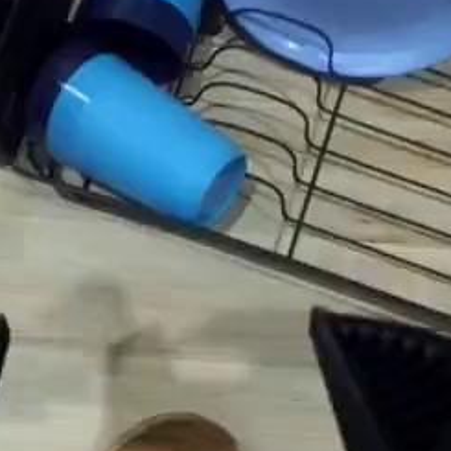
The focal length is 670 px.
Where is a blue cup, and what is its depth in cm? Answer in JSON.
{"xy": [115, 127], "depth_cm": 37.7}
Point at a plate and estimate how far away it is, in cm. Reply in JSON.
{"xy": [365, 10], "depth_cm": 43.1}
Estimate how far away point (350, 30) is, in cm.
44.3
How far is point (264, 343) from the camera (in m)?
0.458
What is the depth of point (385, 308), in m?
0.458
